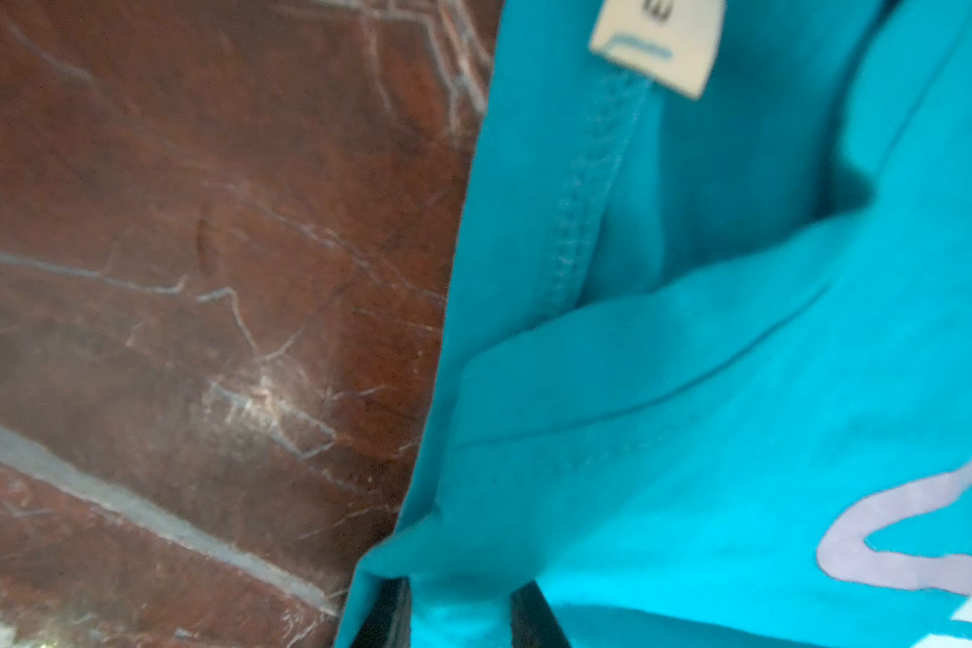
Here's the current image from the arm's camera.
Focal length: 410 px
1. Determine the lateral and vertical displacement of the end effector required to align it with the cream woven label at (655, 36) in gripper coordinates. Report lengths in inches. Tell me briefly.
Move 1.1 in to the right and 4.0 in up.
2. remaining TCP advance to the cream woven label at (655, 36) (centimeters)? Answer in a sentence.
The fingertips would draw level with the cream woven label at (655, 36) after a forward move of 0.9 cm.
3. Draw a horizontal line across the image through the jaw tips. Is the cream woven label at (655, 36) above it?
Yes.
